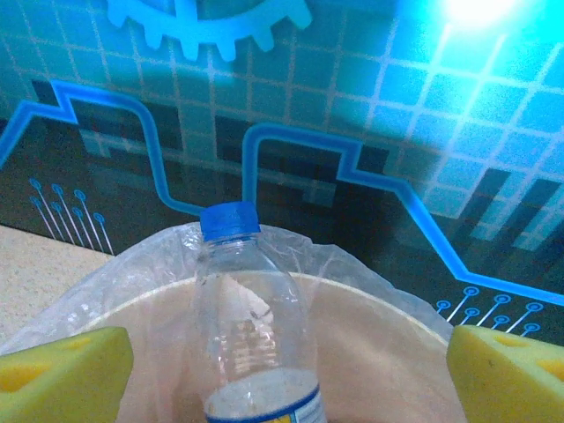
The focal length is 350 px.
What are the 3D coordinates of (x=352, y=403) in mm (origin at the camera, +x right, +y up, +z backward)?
(52, -140, -255)

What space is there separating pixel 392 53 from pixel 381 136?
0.073 m

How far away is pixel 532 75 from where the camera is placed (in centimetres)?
25.1

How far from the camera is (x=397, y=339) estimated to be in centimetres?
19.5

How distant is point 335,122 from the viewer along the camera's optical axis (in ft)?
1.045

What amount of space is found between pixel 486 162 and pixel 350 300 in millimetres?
202

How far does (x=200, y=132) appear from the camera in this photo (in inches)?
14.35

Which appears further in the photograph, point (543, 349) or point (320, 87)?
point (320, 87)

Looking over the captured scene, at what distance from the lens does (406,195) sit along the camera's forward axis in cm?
35.1

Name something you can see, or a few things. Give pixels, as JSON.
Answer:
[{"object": "blue-capped bottle", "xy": [251, 327]}]

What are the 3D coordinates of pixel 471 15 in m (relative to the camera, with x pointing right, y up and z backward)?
(0.131, 0.139, -0.237)

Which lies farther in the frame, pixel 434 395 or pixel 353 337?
pixel 353 337

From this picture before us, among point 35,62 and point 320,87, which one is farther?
point 35,62

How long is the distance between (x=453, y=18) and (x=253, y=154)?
211mm

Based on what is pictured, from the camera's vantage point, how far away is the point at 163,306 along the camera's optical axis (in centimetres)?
19.5

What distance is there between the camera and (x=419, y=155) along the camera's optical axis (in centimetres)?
31.8

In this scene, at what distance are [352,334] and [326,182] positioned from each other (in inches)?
7.28

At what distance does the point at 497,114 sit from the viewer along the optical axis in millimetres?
276
